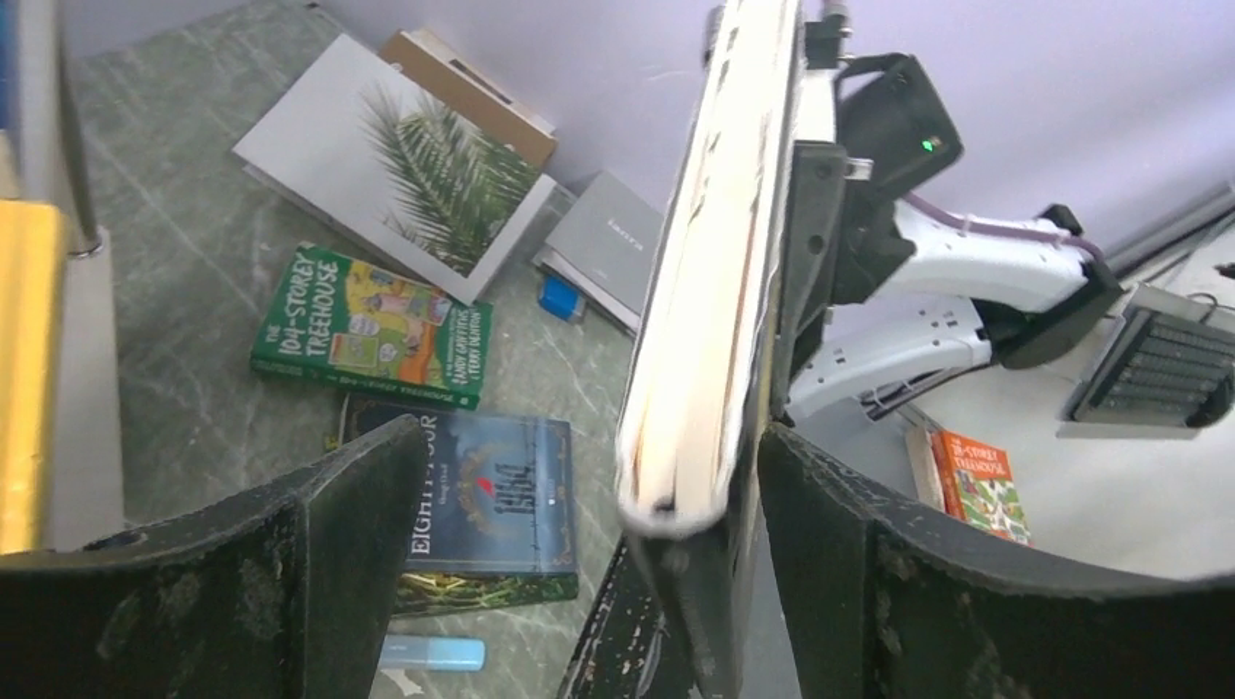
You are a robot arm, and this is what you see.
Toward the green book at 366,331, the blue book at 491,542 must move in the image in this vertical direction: up.
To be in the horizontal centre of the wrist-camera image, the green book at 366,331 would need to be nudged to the right.
